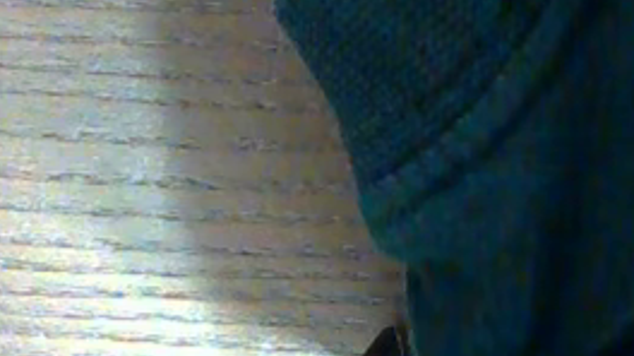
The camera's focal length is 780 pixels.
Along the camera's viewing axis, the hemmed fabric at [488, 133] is 8 cm out.
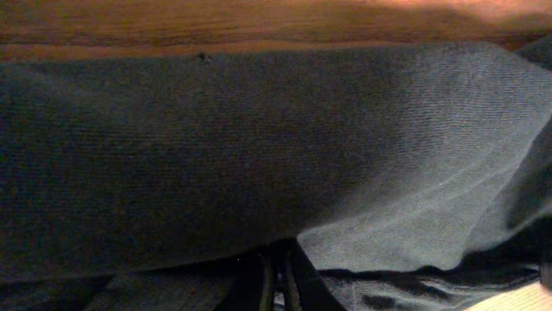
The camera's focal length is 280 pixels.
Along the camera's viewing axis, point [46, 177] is 6 cm out.
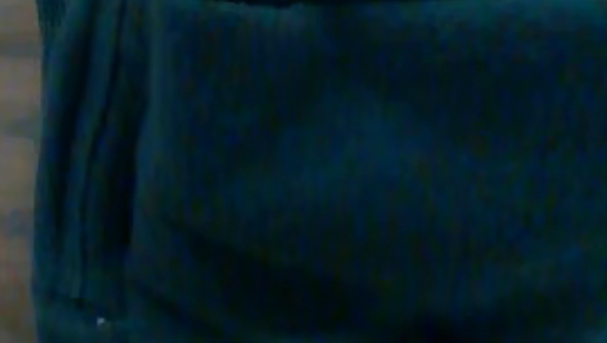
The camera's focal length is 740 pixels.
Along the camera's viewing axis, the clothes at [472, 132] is 10 cm out.
